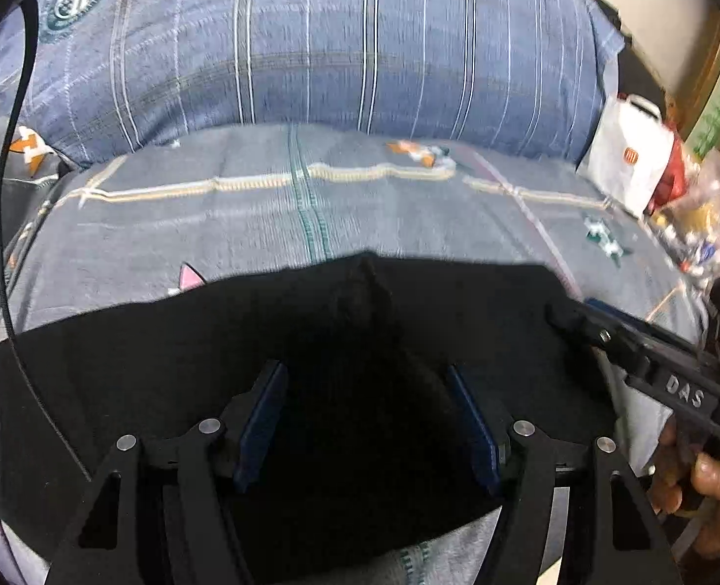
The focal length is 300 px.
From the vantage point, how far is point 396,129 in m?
0.396

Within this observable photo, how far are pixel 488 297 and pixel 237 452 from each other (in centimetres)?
13.7

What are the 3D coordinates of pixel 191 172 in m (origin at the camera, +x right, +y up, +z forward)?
(-0.157, 0.112, 0.236)

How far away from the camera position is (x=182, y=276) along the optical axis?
16.6 cm

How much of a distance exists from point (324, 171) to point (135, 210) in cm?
17.2

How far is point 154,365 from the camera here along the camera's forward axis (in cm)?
10.8

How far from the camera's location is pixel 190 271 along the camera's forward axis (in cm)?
16.9

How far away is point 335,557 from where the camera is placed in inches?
3.31

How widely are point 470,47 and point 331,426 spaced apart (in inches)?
19.49

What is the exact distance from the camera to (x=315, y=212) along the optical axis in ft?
0.708

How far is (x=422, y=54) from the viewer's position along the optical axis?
314 millimetres

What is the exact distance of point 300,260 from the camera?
0.186 meters

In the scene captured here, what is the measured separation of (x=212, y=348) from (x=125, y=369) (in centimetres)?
4.6

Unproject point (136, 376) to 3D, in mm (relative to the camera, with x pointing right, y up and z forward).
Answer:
(-98, -36, 103)

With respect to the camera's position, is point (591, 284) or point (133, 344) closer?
point (133, 344)

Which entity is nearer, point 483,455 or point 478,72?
point 483,455

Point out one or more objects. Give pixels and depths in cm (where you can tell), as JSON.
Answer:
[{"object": "white paper bag", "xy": [625, 161]}, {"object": "grey bedspread", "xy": [271, 210], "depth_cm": 21.1}, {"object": "big blue plaid pillow", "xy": [320, 57], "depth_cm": 28.6}]

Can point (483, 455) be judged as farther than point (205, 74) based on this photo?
No
